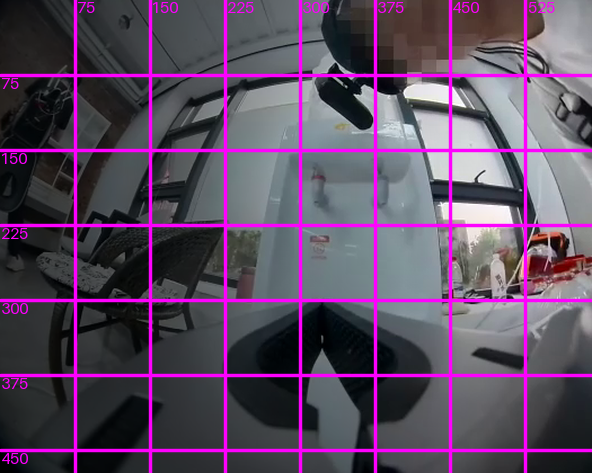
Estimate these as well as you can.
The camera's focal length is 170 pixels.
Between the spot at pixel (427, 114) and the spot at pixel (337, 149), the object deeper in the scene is the spot at pixel (427, 114).
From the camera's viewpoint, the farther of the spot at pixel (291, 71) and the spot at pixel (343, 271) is the spot at pixel (291, 71).
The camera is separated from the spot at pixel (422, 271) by 8.8 in.
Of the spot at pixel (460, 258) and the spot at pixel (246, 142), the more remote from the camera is the spot at pixel (246, 142).
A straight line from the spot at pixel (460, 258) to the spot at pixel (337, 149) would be 40.6 in long.
